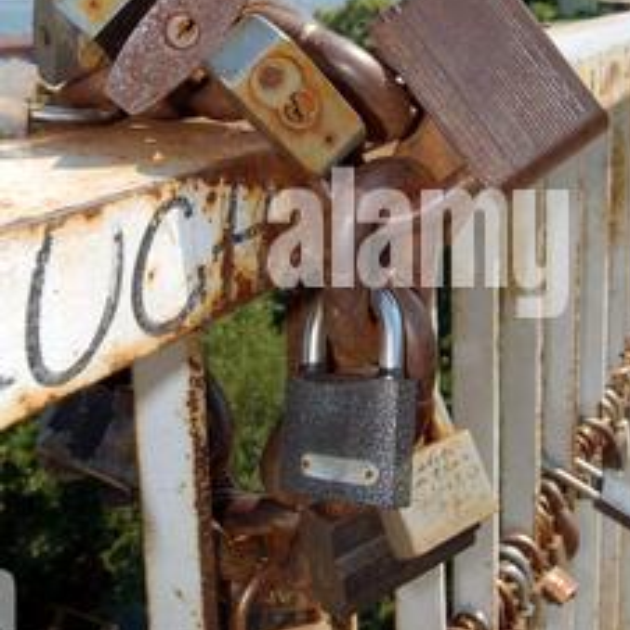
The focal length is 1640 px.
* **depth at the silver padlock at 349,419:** 58.6 cm
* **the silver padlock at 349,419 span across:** 4.6 cm
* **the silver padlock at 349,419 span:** 7.5 cm
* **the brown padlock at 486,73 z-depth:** 61.1 cm
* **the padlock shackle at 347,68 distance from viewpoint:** 58.8 cm
